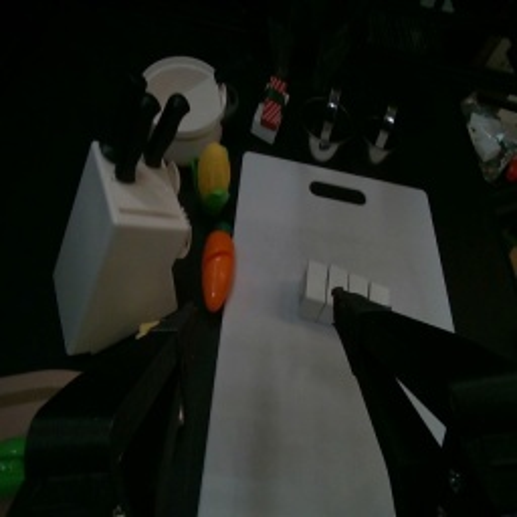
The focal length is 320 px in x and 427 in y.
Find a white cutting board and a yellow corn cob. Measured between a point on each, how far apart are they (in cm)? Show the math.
White cutting board: at (291, 433), depth ≈ 30.0 cm
Yellow corn cob: at (215, 164), depth ≈ 35.7 cm
Offset in the image plane ≈ 22.0 cm
Depth offset = 35.7 - 30.0 = 5.7 cm
Total distance = sqrt(offset in the image plane^2 + depth offset^2) = sqrt(22.0^2 + 5.7^2) = 22.7 cm
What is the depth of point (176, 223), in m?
0.26
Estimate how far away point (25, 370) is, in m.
0.29
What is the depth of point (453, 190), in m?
0.47
